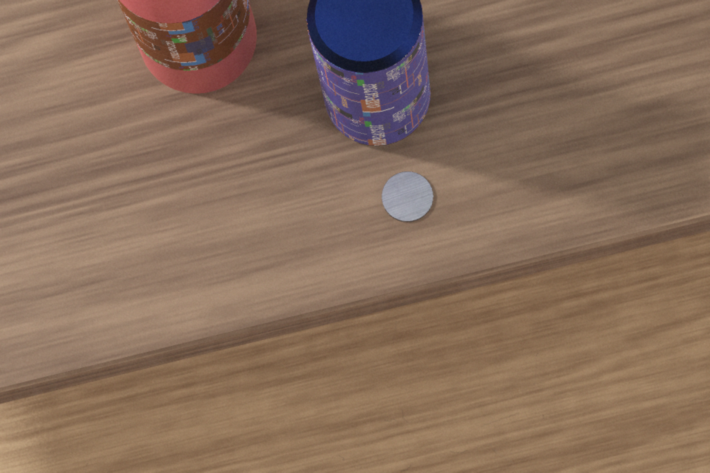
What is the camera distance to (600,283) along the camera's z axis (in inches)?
80.56

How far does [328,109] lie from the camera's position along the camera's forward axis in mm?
1360

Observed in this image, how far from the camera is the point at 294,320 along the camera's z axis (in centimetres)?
136.0

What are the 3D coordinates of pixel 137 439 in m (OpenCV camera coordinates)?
(-0.161, 0.150, 2.038)

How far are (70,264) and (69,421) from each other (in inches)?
27.06

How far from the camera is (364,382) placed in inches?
80.25

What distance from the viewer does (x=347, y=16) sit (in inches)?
49.33

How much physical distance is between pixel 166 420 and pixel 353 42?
833mm

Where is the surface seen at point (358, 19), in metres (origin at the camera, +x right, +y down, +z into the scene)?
(0.002, -0.099, 1.252)

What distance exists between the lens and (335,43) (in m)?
1.25

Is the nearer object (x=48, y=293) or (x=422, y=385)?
(x=48, y=293)

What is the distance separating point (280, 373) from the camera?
80.45 inches

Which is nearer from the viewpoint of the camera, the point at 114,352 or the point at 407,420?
the point at 114,352

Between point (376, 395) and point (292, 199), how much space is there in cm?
67.8

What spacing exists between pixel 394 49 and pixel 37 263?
0.24 meters

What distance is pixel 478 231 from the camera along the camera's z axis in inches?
53.70

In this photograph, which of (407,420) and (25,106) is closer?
(25,106)
